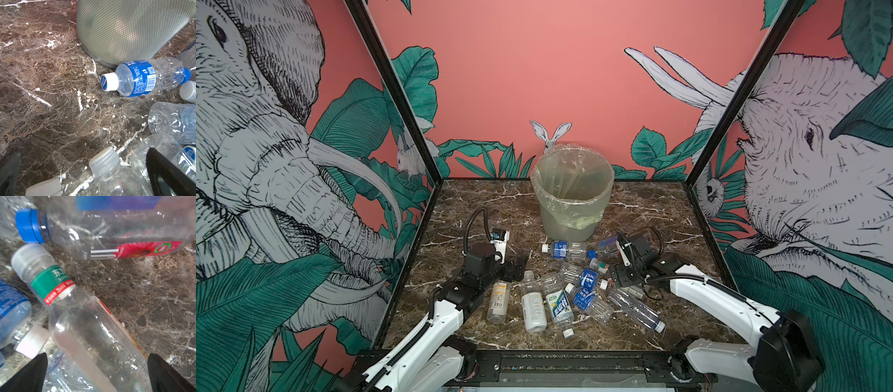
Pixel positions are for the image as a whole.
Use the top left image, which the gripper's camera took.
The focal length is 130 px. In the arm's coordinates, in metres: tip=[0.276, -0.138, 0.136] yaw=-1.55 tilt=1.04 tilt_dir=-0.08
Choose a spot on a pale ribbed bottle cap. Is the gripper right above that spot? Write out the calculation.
Pale ribbed bottle cap: pixel (103, 161)
Going straight down, the gripper lands at: (66, 163)
Error right in the picture: about 0.041 m
Error up in the picture: about 0.000 m
Picture right, in the arm's axes = (cos(yaw), sin(yaw)) = (cos(-1.55), sin(-1.55)) = (0.021, -1.000)
Picture up, in the arm's axes = (-sin(yaw), cos(yaw)) = (1.000, 0.021)
Move = error right * picture right + error up * picture up = 0.041 * (0.021, -1.000) + 0.000 * (1.000, 0.021) = (0.001, -0.041) m
New position = tip + move = (0.276, -0.138) + (0.001, -0.041) = (0.277, -0.179) m
Length of the move = sqrt(0.001^2 + (-0.041)^2) = 0.041 m
Lined up (within 0.02 m)? 0.041 >= 0.02, so no
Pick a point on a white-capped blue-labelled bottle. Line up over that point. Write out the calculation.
White-capped blue-labelled bottle: pixel (137, 77)
Going straight down, the gripper lands at: (66, 163)
Error right in the picture: about 0.107 m
Error up in the picture: about 0.116 m
Picture right, in the arm's axes = (cos(yaw), sin(yaw)) = (cos(-1.55), sin(-1.55)) = (0.021, -1.000)
Picture up, in the arm's axes = (-sin(yaw), cos(yaw)) = (1.000, 0.021)
Move = error right * picture right + error up * picture up = 0.107 * (0.021, -1.000) + 0.116 * (1.000, 0.021) = (0.118, -0.105) m
New position = tip + move = (0.276, -0.138) + (0.118, -0.105) = (0.394, -0.243) m
Length of the move = sqrt(0.118^2 + (-0.105)^2) = 0.158 m
Lined up to begin with (within 0.02 m)? 0.158 >= 0.02, so no
